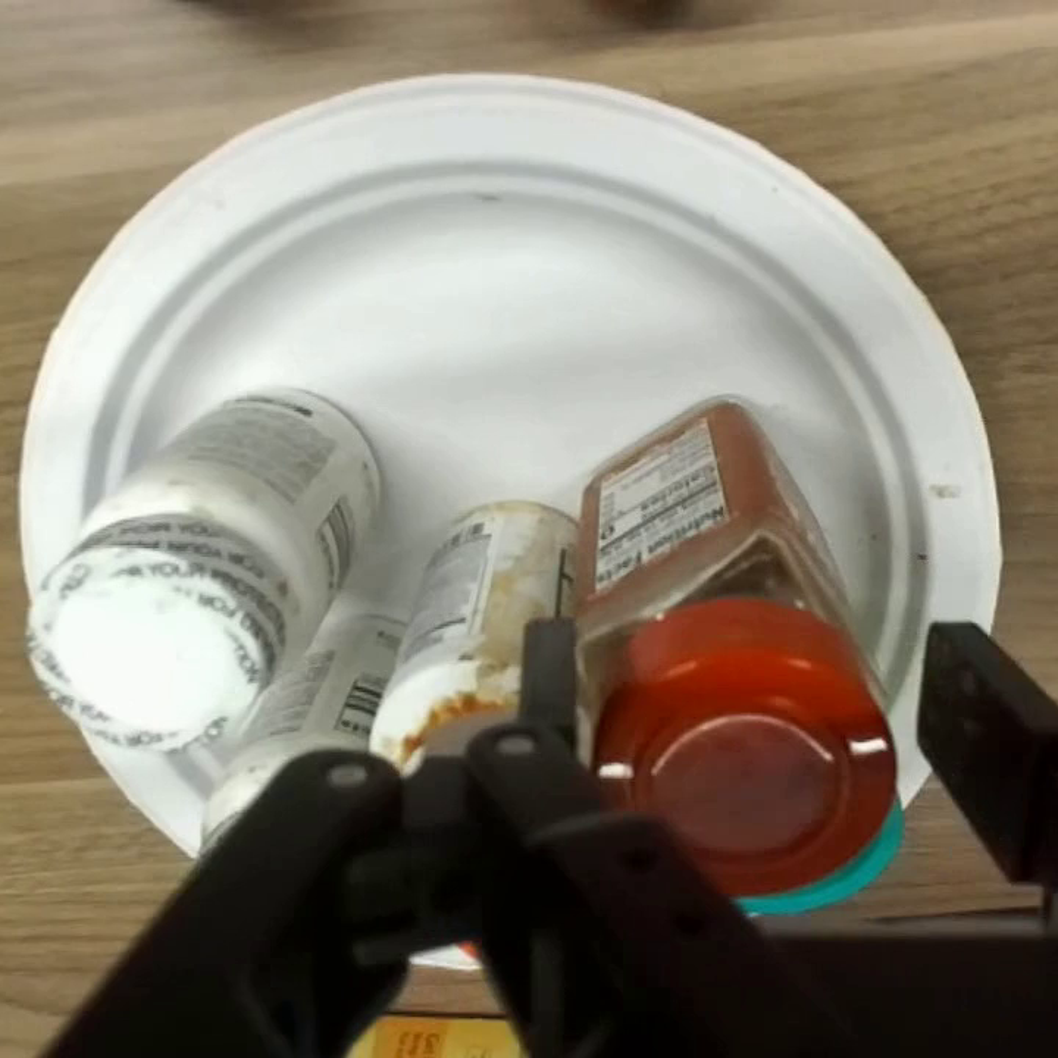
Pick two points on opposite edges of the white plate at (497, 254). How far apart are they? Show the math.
Physical size: about 19.3 cm
Edge pixels: (88, 279), (995, 503)
Apparent size = sqrt((995 - 88)^2 + (503 - 279)^2) = 934 px
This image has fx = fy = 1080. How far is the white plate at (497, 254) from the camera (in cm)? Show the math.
Depth = focal length * physical size / apparent size = 1080 * 19.3 / 934 = 22.3 cm
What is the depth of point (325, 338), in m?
0.237
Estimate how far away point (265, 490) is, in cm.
19.8
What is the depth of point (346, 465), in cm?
23.0
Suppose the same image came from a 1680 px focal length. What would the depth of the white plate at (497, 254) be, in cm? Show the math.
Depth = focal length * physical size / apparent size = 1680 * 19.3 / 934 = 34.7 cm
